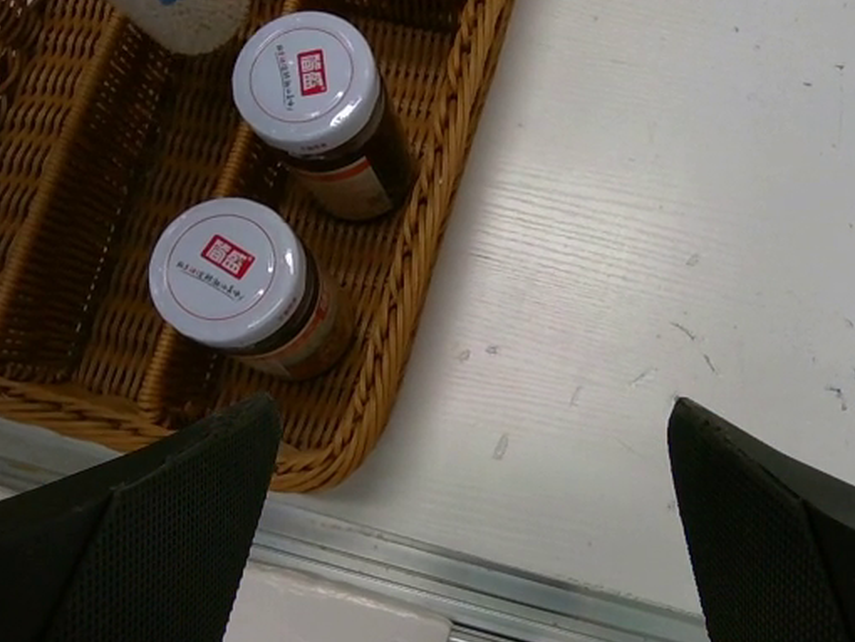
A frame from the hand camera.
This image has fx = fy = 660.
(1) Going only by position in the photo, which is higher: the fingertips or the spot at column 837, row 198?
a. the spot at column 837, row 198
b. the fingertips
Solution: a. the spot at column 837, row 198
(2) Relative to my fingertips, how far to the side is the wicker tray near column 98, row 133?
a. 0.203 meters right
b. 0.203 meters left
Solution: b. 0.203 meters left
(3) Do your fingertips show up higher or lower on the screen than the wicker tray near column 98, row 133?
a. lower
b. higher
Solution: a. lower
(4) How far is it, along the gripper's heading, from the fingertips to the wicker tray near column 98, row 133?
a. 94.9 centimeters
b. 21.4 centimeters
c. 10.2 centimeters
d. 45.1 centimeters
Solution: b. 21.4 centimeters
